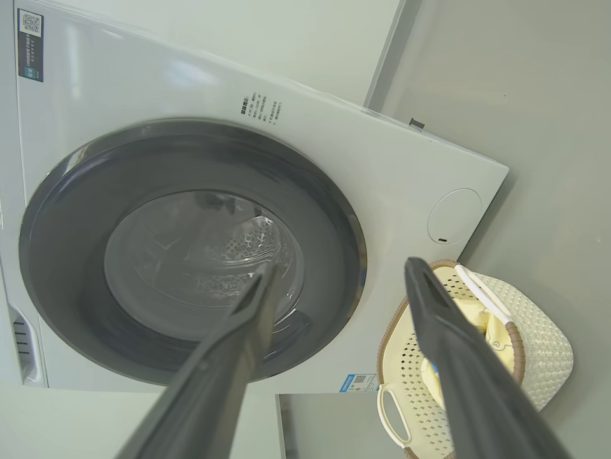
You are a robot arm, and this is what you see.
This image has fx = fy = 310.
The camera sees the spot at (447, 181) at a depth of 48.5 centimeters.
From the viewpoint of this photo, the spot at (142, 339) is 53.3 centimeters away.
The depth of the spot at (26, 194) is 40.6 centimeters.
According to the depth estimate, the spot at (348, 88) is 99.0 centimeters from the camera.
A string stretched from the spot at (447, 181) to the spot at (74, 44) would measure 49.8 centimeters.
